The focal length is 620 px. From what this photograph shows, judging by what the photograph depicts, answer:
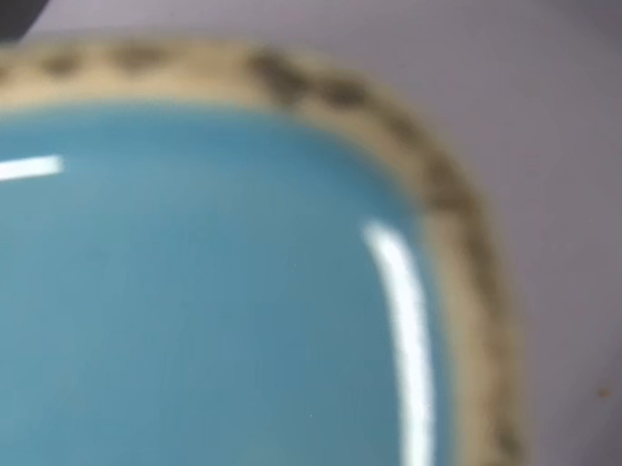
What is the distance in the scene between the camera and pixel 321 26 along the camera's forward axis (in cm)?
14.4

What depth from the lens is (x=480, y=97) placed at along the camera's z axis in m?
0.150

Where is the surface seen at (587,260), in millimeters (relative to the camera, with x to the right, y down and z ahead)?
(55, 7, 152)

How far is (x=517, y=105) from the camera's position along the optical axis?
15.1 centimetres

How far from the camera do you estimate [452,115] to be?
149mm

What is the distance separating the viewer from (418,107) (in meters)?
0.147

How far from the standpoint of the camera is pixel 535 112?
0.497ft

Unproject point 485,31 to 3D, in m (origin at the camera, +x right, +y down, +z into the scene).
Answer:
(0.033, -0.038, 0.150)

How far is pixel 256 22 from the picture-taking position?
0.142 m

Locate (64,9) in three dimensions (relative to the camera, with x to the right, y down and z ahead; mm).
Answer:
(-55, -47, 135)

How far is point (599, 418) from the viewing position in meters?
0.152

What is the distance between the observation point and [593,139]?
15.3 centimetres
